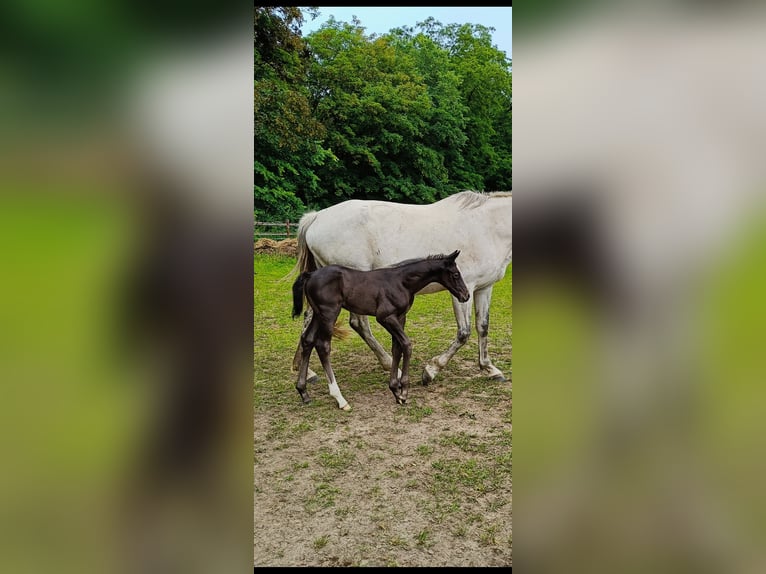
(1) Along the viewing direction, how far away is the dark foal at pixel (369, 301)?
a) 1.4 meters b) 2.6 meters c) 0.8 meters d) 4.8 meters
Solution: d) 4.8 meters
